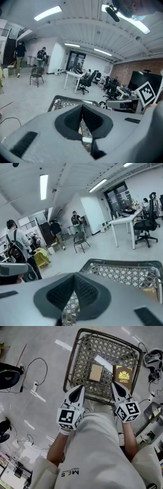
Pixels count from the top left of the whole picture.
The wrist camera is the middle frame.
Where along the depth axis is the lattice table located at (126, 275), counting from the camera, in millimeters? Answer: Approx. 358 mm.
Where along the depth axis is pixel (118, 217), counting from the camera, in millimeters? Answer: Approx. 1715 mm.
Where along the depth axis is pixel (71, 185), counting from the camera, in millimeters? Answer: Approx. 2259 mm.
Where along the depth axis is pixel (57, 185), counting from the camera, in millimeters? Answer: Approx. 1862 mm.
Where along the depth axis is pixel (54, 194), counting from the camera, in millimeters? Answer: Approx. 2393 mm.
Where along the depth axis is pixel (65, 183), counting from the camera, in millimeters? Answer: Approx. 1971 mm.
